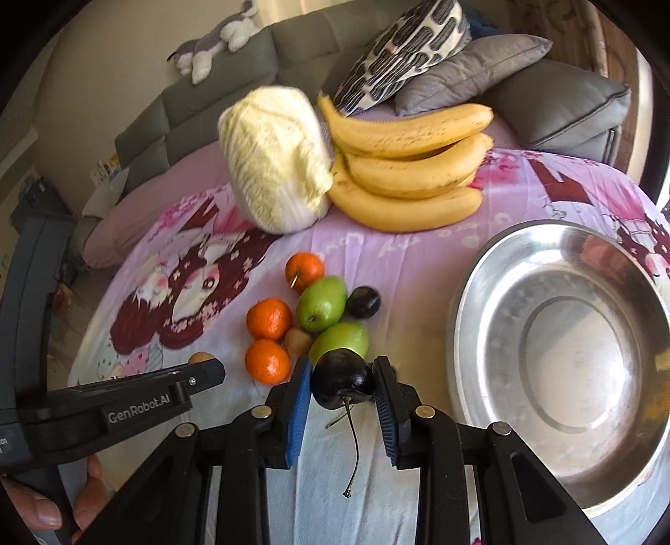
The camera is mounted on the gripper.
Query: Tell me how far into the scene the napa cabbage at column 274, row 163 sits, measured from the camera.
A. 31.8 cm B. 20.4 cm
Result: B.
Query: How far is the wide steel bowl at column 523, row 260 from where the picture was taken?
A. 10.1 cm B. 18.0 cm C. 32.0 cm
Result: B.
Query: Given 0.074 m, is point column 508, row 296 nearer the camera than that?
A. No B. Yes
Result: A.
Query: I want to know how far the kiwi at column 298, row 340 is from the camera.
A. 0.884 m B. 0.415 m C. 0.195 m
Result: C.
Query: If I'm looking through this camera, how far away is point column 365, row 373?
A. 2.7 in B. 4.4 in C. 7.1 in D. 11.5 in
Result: B.
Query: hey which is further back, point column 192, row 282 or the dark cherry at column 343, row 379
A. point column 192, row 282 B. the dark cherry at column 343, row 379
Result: A.
